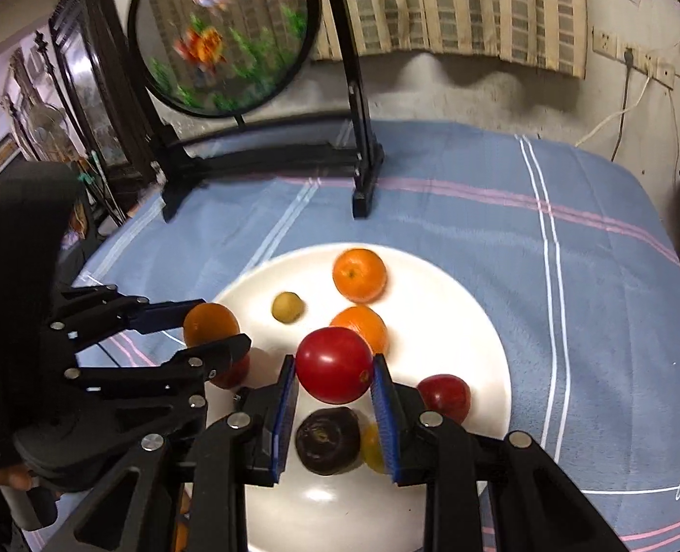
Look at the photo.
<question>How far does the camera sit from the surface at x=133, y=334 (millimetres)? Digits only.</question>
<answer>288</answer>
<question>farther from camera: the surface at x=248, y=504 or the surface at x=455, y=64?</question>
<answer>surface at x=455, y=64</answer>
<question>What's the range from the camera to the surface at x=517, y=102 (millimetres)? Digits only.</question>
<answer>685</answer>
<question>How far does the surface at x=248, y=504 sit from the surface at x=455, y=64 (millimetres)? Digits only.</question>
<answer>1041</answer>
